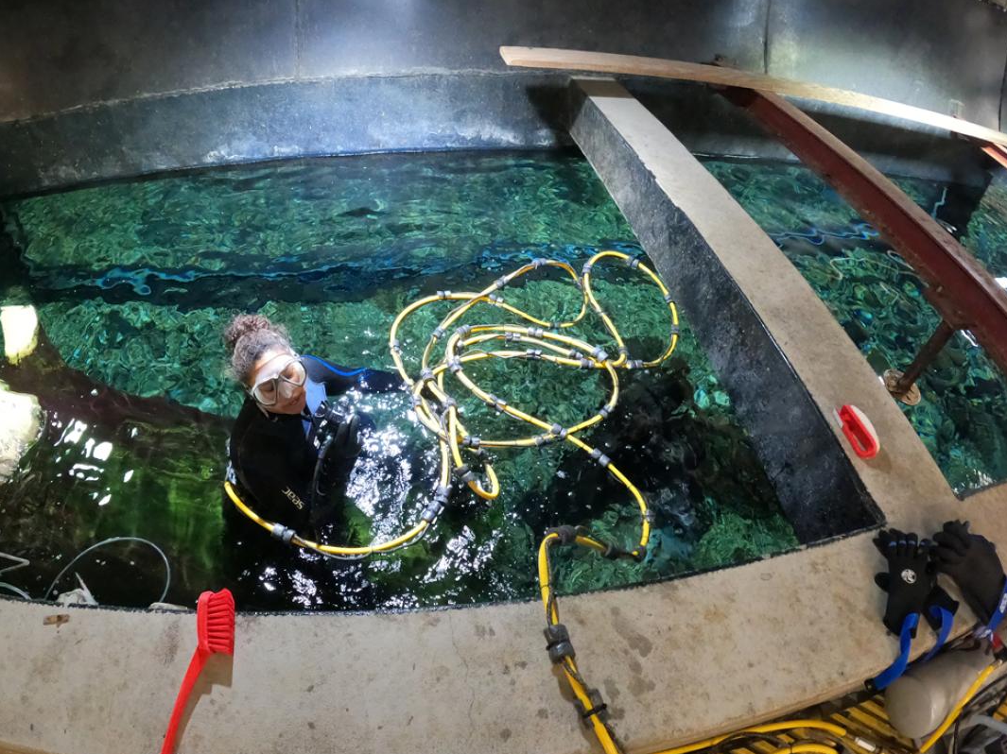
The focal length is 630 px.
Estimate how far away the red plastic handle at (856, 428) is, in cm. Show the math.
Edges: (843, 404), (875, 457)
Actual span ≈ 23.7 cm
Span in pixels = √((875 - 843)² + (457 - 404)²) = 62 px
Distance from the camera = focal length · actual span / span in pixels = 630 · 23.7 / 62 = 240.8 cm
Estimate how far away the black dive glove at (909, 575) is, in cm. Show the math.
Edges: (882, 529), (898, 635)
Actual span ≈ 34.9 cm
Span in pixels = √((898 - 882)² + (635 - 529)²) = 107 px
Distance from the camera = focal length · actual span / span in pixels = 630 · 34.9 / 107 = 205.5 cm
